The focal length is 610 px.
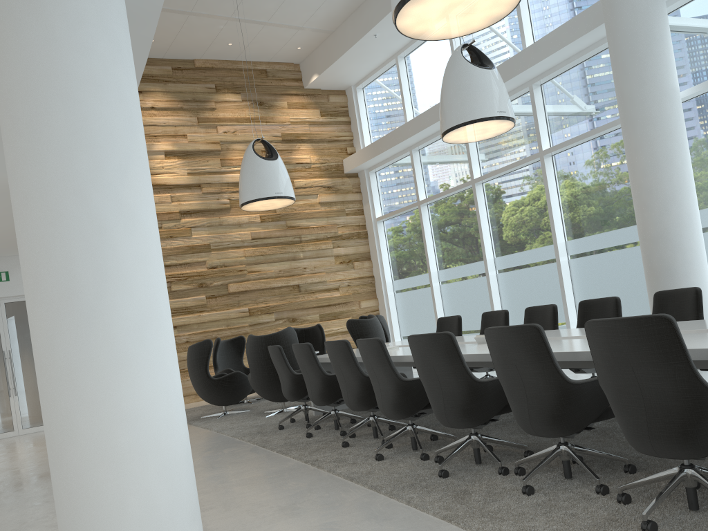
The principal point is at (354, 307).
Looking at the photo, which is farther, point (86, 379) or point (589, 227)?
point (589, 227)

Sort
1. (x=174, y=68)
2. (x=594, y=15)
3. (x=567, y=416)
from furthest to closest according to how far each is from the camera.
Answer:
(x=174, y=68) → (x=594, y=15) → (x=567, y=416)

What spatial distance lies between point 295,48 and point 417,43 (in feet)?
8.29

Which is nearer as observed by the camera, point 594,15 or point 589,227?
point 594,15

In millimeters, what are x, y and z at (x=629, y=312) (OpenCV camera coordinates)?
(3798, 58, 8452)

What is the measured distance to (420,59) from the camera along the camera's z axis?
11.7m

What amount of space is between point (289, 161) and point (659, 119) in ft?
25.4

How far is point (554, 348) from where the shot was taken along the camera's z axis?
415cm

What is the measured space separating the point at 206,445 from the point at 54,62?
187 inches

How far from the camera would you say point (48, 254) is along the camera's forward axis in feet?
9.10

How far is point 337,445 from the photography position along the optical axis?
5.62 m

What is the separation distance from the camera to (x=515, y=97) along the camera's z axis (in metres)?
9.75

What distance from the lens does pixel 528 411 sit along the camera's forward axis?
3.51 meters

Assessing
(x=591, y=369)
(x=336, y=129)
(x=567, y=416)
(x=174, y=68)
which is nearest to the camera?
(x=567, y=416)

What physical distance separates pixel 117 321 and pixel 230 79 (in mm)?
10865

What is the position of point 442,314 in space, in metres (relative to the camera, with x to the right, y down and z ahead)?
(1.74, 0.12, 12.01)

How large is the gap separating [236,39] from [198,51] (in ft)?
2.68

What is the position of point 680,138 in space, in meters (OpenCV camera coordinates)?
(3.65, -1.89, 6.85)

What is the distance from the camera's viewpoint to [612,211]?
8.48 meters

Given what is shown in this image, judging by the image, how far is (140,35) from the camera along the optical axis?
152 inches

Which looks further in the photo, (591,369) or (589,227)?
(589,227)

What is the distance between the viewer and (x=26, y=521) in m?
4.61

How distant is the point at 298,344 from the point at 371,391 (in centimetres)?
115
